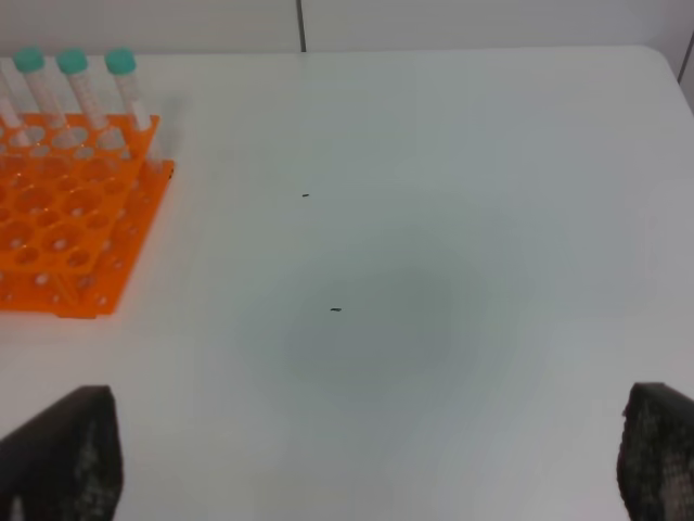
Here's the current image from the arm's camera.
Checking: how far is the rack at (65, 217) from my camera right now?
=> about 18.5 inches
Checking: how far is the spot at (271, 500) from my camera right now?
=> about 15.0 inches
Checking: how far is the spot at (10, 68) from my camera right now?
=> about 27.1 inches
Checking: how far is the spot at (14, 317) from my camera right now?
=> about 18.7 inches
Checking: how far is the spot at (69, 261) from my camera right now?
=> about 17.7 inches
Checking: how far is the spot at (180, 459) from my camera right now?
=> about 15.7 inches
